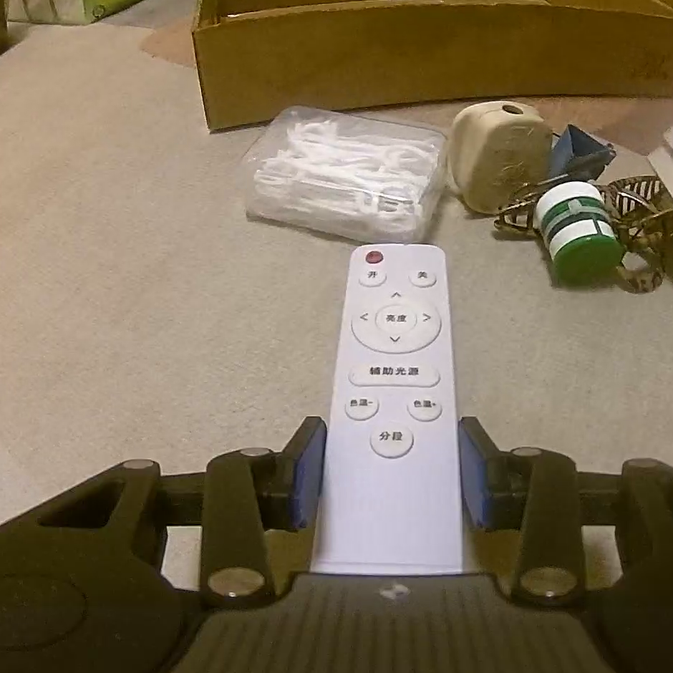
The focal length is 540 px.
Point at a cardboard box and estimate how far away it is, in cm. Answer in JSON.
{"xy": [341, 24], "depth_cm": 25.6}
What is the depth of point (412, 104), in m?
0.311
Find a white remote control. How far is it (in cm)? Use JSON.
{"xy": [389, 496], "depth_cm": 12.8}
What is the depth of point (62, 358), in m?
0.182
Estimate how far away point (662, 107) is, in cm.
34.0
